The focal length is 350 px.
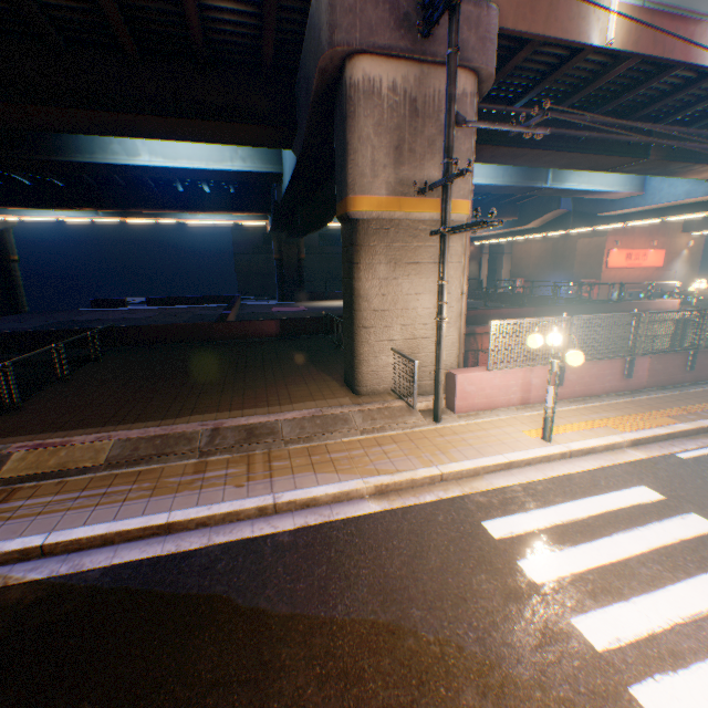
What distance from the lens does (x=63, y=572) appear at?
14.5ft

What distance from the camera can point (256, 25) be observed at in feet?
29.4

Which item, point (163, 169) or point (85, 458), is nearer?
point (85, 458)

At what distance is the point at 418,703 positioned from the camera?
10.0 feet

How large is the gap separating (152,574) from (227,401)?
5.07 meters

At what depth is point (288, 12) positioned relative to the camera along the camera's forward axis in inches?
344

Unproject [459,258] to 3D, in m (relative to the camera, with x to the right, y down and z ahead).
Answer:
(2.78, -2.52, 9.32)

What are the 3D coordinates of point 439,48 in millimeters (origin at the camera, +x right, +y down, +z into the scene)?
(1910, -6815, 7887)

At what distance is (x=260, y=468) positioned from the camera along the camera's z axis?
20.8 ft

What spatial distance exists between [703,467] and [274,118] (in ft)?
45.1

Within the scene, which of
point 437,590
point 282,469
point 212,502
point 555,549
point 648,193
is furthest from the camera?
point 648,193

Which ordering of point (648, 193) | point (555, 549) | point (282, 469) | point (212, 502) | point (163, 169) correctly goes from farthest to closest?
point (648, 193) > point (163, 169) > point (282, 469) > point (212, 502) > point (555, 549)

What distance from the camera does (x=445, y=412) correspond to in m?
8.58

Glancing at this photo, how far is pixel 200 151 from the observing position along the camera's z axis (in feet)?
50.3

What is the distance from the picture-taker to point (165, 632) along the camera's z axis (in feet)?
12.1

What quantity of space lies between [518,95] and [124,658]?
17.2 m

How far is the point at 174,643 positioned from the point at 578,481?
6.31 m

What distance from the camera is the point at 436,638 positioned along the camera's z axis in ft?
11.7

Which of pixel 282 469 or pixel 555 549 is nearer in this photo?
pixel 555 549

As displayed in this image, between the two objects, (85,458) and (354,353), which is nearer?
(85,458)

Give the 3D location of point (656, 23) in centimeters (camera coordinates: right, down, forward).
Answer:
(862, -941, 1009)

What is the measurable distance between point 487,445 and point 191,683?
18.8ft

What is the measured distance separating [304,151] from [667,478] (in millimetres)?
11857
